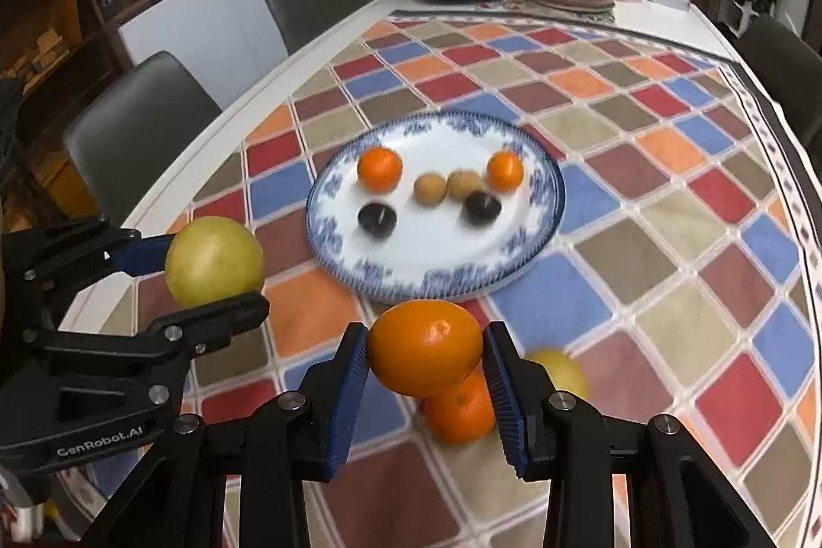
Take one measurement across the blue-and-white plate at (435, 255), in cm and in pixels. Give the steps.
Actual size: about 21.4 cm
Opposite edges: (306, 212), (565, 201)
Size in pixels = sqrt((565 - 306)^2 + (212 - 201)^2) = 259 px
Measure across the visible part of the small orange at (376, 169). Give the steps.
Actual size: about 3.8 cm
Opposite edges: (357, 169), (402, 169)
Size in pixels = 402 - 357 = 45 px
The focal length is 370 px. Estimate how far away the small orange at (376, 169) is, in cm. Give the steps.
Depth = focal length * actual size / size in pixels = 370 * 3.8 / 45 = 31.2 cm
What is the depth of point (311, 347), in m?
0.238
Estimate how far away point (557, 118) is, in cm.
36.4
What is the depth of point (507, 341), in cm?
10.4
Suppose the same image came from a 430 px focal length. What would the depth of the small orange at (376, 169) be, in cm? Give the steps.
Depth = focal length * actual size / size in pixels = 430 * 3.8 / 45 = 36.3 cm
